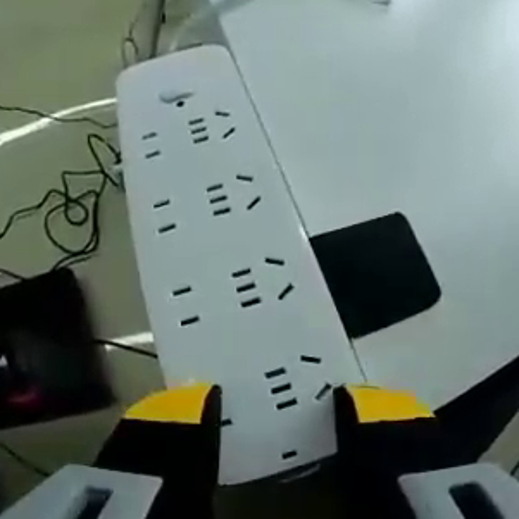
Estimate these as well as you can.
**Question:** How much jaw opening does the white power strip seen at (240, 307) require? Say it as you would aloud.
**Answer:** seven centimetres

